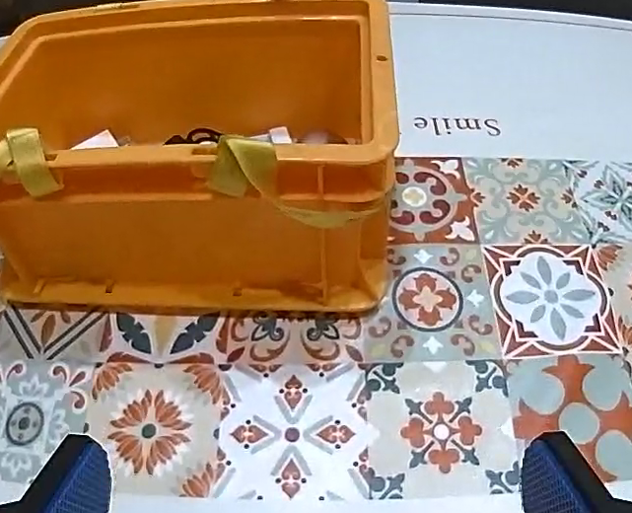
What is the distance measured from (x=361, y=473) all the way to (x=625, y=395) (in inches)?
7.44

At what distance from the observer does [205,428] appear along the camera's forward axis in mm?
370

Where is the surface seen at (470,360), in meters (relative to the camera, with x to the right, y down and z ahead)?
(0.104, 0.069, 0.394)

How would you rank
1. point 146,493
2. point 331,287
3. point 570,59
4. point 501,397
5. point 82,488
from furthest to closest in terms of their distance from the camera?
point 570,59 > point 331,287 > point 501,397 > point 146,493 > point 82,488

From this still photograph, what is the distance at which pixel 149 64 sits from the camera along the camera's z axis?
0.47 m

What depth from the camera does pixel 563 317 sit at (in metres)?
0.41

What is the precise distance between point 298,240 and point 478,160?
0.745 feet

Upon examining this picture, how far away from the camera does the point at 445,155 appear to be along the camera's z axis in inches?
20.70

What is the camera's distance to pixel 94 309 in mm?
431

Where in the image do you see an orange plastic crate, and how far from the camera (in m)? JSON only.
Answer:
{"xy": [187, 233], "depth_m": 0.370}

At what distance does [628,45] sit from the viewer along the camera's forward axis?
659 mm

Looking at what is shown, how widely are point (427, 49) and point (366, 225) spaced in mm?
341

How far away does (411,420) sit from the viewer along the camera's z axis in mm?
368

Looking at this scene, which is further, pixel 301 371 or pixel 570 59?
pixel 570 59

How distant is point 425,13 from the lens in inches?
27.49

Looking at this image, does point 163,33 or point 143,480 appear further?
point 163,33

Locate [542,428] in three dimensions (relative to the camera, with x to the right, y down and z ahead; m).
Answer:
(0.145, 0.109, 0.358)

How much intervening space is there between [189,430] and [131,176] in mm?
162
